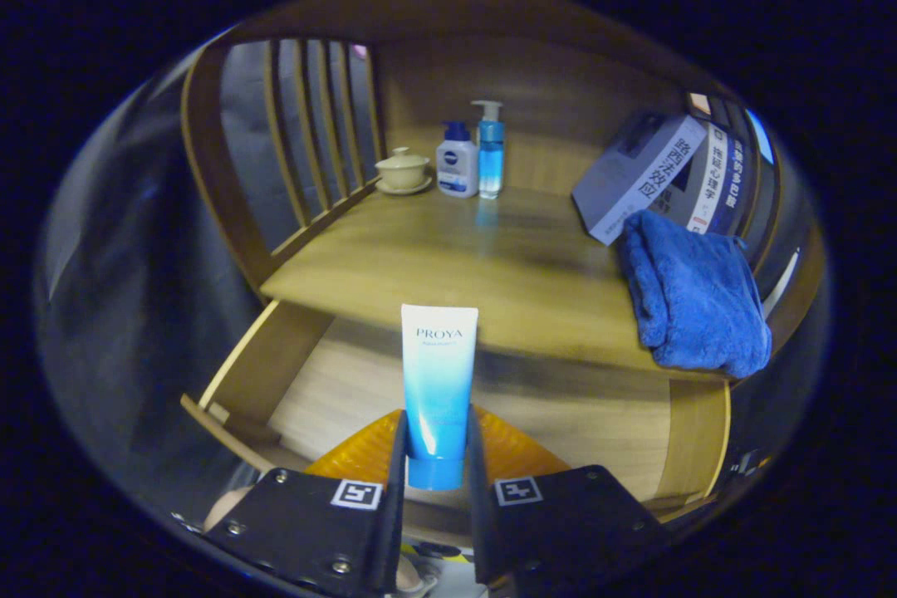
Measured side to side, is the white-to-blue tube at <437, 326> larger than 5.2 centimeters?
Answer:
no
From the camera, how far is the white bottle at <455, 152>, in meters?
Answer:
about 0.316 meters
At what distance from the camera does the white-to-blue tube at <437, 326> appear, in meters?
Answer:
about 0.131 meters
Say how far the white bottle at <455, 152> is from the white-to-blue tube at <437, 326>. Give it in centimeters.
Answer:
about 31.9 centimeters
